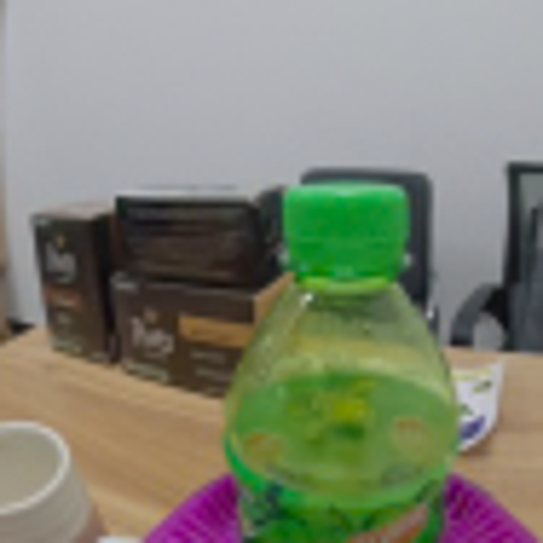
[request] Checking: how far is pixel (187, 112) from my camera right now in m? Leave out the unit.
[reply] 1.84
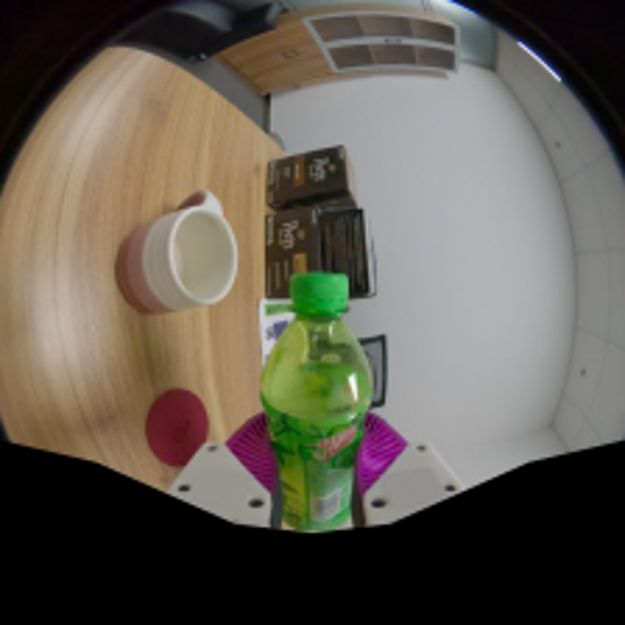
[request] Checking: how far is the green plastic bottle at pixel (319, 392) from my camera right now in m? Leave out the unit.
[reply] 0.09
